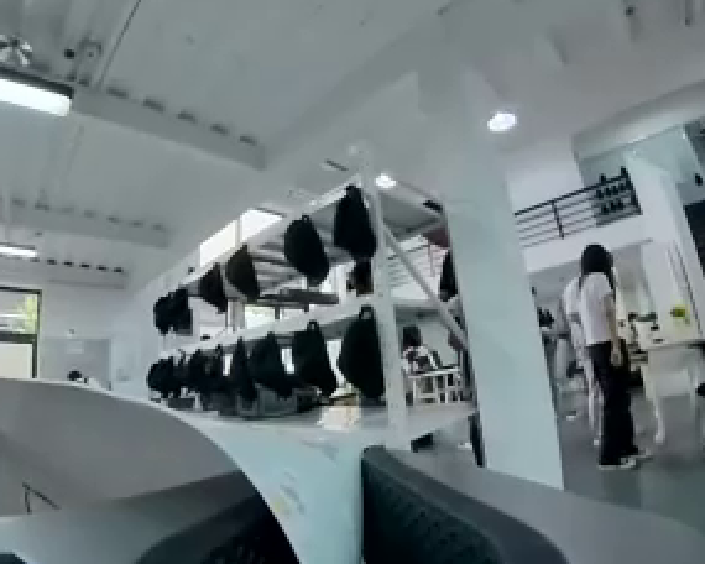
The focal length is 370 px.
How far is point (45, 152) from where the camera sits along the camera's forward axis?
2.237 meters

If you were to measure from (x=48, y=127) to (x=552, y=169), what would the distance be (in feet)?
24.862

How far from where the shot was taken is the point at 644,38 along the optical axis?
4.660 m

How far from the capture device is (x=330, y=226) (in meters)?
1.526

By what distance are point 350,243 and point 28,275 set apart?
4.859m

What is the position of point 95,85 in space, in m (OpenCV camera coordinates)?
(-1.496, -1.111, 1.769)

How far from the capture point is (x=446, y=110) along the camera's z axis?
158.1 centimetres

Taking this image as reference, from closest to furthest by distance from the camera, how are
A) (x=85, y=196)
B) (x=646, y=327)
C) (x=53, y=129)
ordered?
(x=53, y=129) < (x=85, y=196) < (x=646, y=327)

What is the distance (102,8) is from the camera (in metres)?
1.316

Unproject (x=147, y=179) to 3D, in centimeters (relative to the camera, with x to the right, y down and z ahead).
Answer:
(-170.4, -83.2, 283.2)

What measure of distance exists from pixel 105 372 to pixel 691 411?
647.7cm

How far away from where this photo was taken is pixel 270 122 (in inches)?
93.60

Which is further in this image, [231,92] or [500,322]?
[231,92]

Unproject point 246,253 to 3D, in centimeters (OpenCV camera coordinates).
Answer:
(-47.9, -12.5, 165.3)

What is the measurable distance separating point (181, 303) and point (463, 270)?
5.308 feet

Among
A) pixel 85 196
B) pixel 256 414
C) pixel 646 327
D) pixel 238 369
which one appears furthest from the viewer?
pixel 646 327

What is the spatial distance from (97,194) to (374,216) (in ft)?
9.669

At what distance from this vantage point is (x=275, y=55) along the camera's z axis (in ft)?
5.962

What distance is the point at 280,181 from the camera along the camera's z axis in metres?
2.675

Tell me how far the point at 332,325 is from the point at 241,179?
1.997 meters

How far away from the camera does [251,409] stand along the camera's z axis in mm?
1841

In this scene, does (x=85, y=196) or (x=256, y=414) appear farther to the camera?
(x=85, y=196)

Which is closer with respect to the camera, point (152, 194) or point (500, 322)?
point (500, 322)
